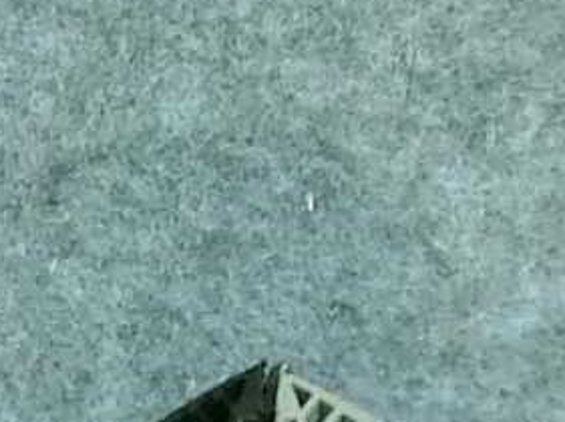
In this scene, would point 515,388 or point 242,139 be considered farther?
point 242,139

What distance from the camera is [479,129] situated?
0.145 meters

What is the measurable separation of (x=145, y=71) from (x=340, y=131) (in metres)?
0.038

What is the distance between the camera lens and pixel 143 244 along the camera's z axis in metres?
0.156

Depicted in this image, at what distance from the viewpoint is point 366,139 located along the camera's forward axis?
0.150 m

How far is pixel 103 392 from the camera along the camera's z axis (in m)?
0.151

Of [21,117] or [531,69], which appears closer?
[531,69]

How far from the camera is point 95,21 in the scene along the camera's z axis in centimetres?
17.0

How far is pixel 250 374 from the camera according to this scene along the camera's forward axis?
0.131 meters

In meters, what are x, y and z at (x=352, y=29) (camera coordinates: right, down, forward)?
(0.012, -0.031, 0.156)

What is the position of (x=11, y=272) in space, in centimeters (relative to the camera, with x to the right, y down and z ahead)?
(-4.8, 1.1, 16.2)

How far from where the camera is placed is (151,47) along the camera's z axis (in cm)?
16.5

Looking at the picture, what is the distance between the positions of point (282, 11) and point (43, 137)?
0.160 feet

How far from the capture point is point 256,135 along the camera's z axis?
156 millimetres

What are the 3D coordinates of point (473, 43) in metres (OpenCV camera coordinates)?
(0.031, -0.027, 0.149)

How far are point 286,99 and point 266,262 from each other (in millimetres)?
28

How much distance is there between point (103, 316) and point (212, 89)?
0.143ft

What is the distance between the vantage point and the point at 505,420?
132 millimetres

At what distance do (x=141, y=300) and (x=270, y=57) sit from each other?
4.7cm

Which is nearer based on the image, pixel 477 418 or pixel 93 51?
pixel 477 418

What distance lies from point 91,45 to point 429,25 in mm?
61
